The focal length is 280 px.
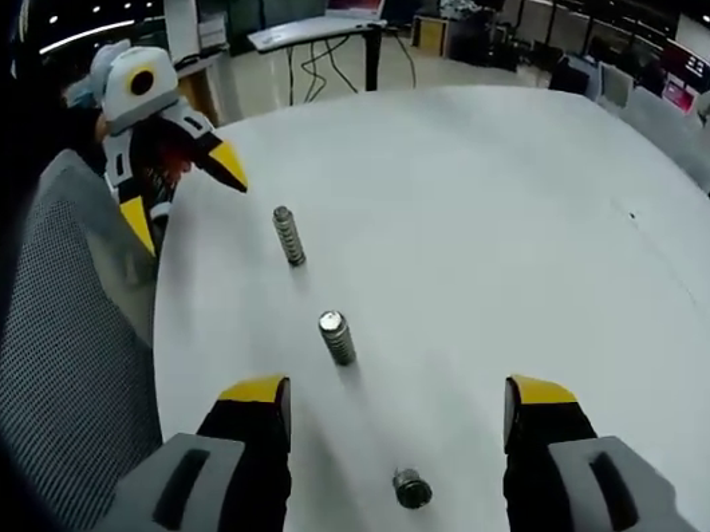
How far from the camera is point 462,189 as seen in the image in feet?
0.98

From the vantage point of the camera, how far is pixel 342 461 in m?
0.15

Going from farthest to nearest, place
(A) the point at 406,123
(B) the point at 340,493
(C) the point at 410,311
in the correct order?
1. (A) the point at 406,123
2. (C) the point at 410,311
3. (B) the point at 340,493

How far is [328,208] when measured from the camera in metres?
0.29

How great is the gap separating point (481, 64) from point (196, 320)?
16.055ft

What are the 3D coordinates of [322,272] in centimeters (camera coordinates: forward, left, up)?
(23.9, 2.8, -0.6)

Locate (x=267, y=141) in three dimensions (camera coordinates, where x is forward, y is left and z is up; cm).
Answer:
(40.2, 14.3, 19.4)

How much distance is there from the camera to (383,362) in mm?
187

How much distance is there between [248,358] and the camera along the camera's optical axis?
0.20 metres

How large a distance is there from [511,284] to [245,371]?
0.736 ft

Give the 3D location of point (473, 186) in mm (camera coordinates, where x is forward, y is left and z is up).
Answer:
(301, -137, 93)

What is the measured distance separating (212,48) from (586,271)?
2495mm

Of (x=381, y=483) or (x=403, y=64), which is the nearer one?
(x=381, y=483)

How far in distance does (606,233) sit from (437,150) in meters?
0.25

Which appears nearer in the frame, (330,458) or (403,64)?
(330,458)

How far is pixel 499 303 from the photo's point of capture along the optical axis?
0.21 meters

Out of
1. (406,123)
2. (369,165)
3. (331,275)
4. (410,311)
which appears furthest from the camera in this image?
(406,123)

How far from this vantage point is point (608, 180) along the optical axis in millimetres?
315

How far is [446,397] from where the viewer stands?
16.7 centimetres

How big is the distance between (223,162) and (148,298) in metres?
0.17

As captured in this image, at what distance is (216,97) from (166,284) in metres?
2.28

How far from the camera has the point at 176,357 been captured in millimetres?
196
